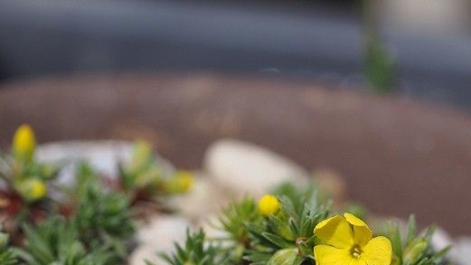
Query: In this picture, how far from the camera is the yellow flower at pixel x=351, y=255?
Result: 254 millimetres.
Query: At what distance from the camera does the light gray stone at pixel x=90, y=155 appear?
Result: 350 millimetres.
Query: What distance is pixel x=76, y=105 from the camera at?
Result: 369 millimetres.
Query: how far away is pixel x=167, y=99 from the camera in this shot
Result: 373 millimetres.
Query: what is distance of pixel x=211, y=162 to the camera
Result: 363 millimetres.
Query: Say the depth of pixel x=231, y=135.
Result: 374 millimetres.
